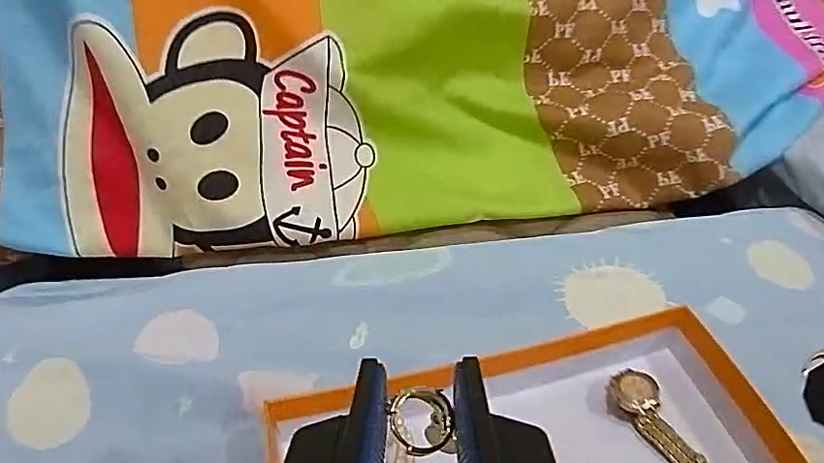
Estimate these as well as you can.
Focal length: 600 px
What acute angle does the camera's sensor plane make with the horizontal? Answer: 52 degrees.
